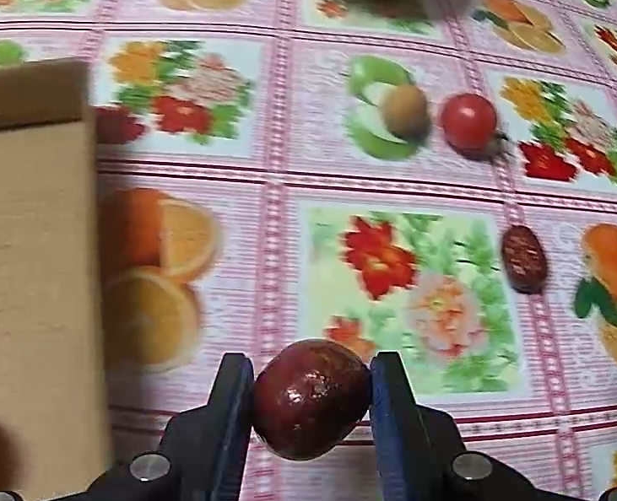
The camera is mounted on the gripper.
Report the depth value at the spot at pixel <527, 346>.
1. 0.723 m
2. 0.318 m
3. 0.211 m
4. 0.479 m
3.
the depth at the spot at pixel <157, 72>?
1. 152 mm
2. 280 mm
2.
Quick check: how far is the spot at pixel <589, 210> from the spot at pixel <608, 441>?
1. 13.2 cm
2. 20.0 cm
1.
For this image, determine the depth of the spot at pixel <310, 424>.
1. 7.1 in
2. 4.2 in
2.
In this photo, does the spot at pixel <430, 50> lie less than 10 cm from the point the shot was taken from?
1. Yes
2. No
2.
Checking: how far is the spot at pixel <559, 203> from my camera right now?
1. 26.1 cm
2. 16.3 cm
1.
